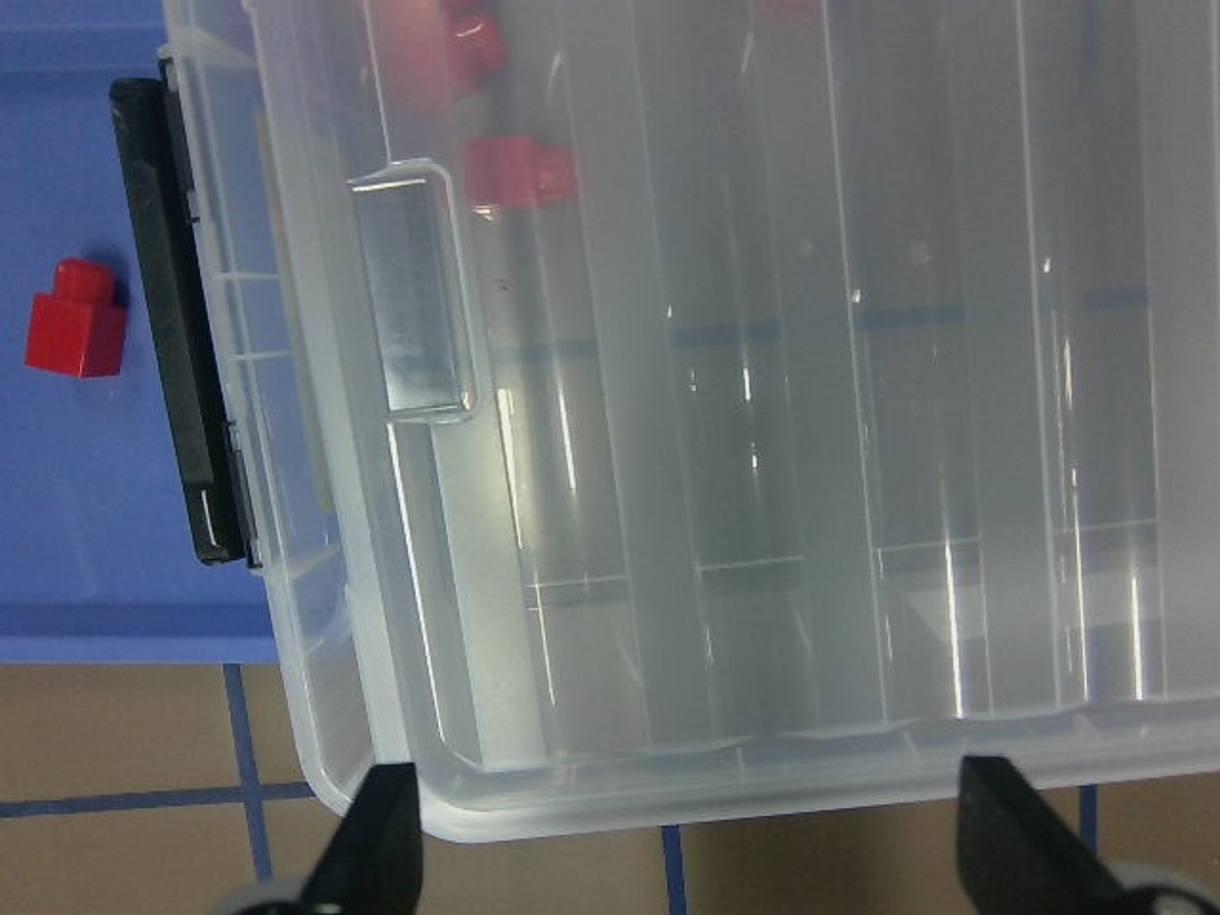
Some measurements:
Input: Need the block's length.
Output: 5.9 cm.
Input: how far apart the tray at [77, 553] and the block at [77, 319]
Output: 13.3 cm.
